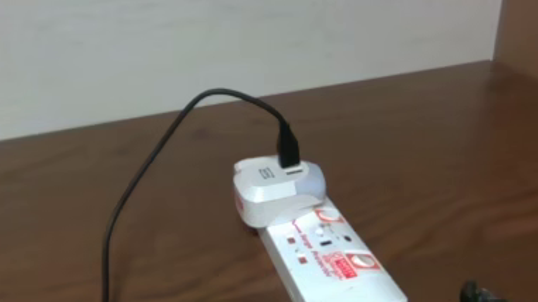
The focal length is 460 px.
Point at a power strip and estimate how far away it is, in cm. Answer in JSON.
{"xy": [349, 298], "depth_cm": 28.1}
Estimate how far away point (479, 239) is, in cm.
35.1
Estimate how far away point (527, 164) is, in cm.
43.3
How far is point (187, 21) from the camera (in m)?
0.570
